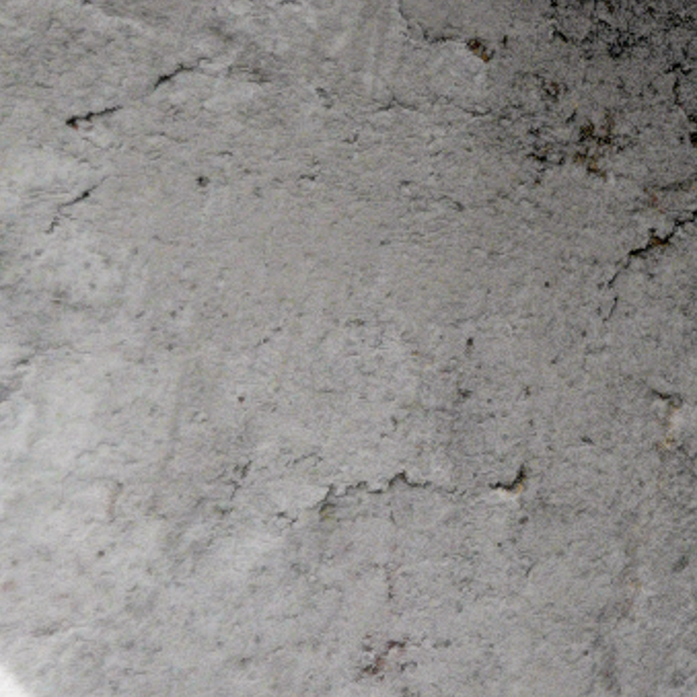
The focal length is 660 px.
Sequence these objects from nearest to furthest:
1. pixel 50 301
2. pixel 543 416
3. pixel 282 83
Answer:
1. pixel 50 301
2. pixel 282 83
3. pixel 543 416

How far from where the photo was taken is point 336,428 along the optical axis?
9.83 ft

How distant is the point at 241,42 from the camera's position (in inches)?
114

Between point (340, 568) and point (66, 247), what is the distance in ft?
5.76

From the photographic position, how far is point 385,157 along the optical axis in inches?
120

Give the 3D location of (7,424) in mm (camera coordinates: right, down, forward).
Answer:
(-1268, 262, 2717)

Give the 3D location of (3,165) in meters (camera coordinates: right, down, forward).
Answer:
(-1.34, -0.74, 2.71)

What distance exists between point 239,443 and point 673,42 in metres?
3.22

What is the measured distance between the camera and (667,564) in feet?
11.1

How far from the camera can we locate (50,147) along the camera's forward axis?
8.99 feet

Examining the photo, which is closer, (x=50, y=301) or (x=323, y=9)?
(x=50, y=301)

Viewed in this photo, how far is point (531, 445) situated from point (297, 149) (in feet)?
5.91

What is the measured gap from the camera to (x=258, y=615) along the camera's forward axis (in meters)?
2.92

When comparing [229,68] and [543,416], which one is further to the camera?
[543,416]

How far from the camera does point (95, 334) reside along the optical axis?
2.78m

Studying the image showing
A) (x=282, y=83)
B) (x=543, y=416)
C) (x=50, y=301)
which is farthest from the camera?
(x=543, y=416)

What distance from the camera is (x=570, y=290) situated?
3270 mm

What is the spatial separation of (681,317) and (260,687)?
2698 mm

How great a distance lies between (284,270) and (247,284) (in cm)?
17

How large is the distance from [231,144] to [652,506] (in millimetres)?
2747

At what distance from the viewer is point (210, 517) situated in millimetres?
2880

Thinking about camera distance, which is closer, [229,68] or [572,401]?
[229,68]

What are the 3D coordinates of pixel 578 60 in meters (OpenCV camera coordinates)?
(1.25, -1.57, 3.30)
